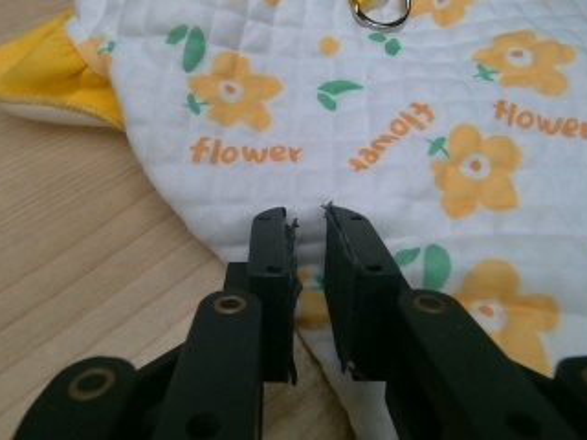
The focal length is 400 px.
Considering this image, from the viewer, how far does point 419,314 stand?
0.068m

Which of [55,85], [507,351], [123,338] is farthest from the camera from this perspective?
[55,85]

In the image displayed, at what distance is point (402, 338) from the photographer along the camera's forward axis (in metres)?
0.070

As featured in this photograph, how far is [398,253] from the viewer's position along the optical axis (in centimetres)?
9.3

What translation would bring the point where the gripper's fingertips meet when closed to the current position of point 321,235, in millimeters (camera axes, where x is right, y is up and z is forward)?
(5, 4, -18)

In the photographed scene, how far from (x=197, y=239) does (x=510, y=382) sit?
88mm

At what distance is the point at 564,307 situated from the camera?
89mm

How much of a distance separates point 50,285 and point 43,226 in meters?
0.020

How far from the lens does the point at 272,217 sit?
0.091 meters

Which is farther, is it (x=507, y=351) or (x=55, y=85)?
(x=55, y=85)

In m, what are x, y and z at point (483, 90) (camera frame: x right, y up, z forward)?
(0.059, 0.040, 0.128)

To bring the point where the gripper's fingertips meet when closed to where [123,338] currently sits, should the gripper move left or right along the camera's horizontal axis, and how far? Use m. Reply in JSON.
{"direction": "left", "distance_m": 0.048}

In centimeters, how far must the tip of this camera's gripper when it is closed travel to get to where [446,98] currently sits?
6.5

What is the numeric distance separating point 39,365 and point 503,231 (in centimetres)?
12.9

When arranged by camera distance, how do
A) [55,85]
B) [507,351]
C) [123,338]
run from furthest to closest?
[55,85] > [123,338] > [507,351]

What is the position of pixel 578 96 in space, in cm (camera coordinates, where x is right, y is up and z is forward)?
(8.7, 3.8, 12.8)

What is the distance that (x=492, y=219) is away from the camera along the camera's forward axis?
112 mm

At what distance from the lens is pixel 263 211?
9.5cm

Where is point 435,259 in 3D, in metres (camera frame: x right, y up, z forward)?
(0.032, -0.009, 0.091)

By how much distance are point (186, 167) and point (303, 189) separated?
3.0 cm

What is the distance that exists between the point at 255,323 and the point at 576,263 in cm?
8.7

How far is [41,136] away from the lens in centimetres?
13.3

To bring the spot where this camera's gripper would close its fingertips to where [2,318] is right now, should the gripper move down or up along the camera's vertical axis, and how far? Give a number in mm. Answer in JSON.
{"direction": "down", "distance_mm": 20}

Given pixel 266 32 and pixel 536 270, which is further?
pixel 266 32

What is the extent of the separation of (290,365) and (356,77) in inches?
3.63

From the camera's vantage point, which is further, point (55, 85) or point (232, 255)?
point (55, 85)

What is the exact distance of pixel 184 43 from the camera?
0.127 m
